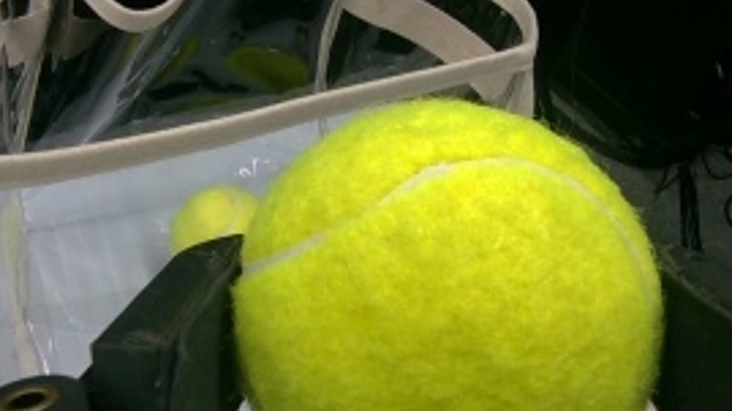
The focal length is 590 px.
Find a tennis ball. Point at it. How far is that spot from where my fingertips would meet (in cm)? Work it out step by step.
Where the fingertips would meet: pixel (434, 286), depth ≈ 11.2 cm
Tennis ball: pixel (453, 317), depth ≈ 7.1 cm
Forward = object depth - fingertip depth = 7.1 - 11.2 = -4.1 cm
Right of the fingertips ≈ -0.1 cm
Down from the fingertips ≈ 0.1 cm
Total distance = √(forward² + right² + down²) = √((-4.1)² + (-0.1)² + 0.1²) = 4.1 cm
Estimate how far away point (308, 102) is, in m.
0.201
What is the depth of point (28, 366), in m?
0.337
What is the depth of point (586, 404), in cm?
7.5
